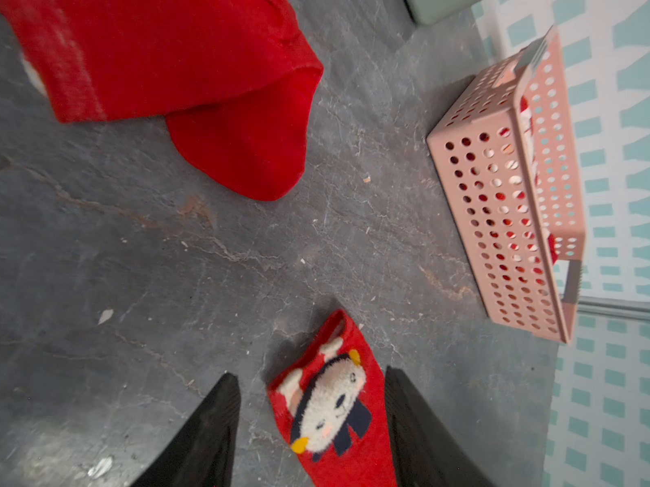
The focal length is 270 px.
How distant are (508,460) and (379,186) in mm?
480

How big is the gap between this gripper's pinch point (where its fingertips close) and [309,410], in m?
0.08

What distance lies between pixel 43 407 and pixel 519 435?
2.057ft

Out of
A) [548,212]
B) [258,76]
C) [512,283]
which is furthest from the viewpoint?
[548,212]

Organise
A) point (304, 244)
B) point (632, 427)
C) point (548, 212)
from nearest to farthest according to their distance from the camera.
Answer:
point (304, 244) → point (548, 212) → point (632, 427)

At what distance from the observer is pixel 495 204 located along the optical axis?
0.921ft

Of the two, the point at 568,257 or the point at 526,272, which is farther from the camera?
the point at 568,257

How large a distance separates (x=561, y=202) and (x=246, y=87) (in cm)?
50.1

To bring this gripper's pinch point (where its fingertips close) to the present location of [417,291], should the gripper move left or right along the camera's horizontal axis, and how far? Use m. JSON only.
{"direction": "right", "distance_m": 0.096}

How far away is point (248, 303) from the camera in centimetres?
15.6

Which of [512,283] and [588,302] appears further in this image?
[588,302]

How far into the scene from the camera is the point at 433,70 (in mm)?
302

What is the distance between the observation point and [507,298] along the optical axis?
34.8cm

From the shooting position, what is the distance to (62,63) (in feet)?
0.29

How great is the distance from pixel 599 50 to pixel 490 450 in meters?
0.54

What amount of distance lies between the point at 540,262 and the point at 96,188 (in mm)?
362

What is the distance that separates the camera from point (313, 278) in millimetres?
188

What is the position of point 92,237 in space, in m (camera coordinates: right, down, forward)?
(-0.097, -0.002, 0.108)

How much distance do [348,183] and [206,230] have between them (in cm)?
11.4

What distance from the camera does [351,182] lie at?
8.43 inches

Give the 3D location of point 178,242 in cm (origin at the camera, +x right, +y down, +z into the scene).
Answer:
(-7.3, 0.0, 13.1)

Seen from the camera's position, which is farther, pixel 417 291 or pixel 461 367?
pixel 461 367

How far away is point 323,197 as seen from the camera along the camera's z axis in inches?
7.67

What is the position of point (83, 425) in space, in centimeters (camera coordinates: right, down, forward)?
(-9.9, 6.9, 10.7)

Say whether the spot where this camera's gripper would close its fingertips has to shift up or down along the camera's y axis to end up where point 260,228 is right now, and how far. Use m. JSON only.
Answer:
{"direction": "up", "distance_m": 0.057}

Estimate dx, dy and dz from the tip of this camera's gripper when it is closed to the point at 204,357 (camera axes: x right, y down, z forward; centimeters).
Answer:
(-5.7, 0.7, 4.3)

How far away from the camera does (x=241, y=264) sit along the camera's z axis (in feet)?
0.50
